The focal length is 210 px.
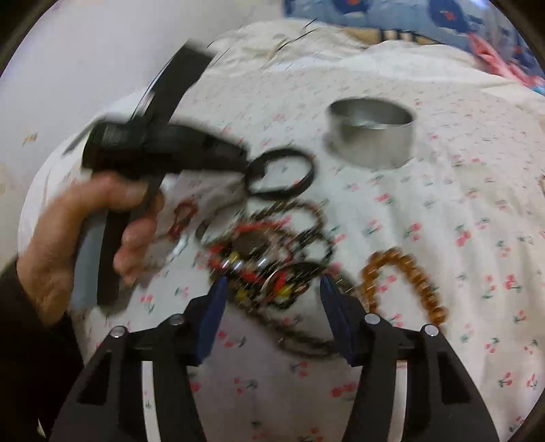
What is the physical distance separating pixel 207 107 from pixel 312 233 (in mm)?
429

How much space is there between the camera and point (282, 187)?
7.87 inches

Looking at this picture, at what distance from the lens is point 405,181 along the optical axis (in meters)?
0.168

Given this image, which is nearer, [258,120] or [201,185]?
[201,185]

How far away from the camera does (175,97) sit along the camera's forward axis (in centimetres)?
10.1

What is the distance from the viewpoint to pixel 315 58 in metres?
0.514

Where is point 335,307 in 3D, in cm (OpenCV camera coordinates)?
(2.9, 3.8, 9.1)

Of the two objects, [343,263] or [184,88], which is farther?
[343,263]

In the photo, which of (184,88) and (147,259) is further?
(147,259)

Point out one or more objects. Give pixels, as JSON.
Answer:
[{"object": "amber bead bracelet", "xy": [419, 278]}]

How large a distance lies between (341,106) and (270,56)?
0.649 meters

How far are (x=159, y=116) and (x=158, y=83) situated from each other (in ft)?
0.078

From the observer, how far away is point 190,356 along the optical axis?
6.2cm

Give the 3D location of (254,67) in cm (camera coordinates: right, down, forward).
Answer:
(-6.9, -58.8, 59.6)

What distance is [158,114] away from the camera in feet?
0.323

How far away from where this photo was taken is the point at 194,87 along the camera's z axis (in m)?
0.469

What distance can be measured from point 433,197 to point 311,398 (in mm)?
184

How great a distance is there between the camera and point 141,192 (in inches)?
4.23
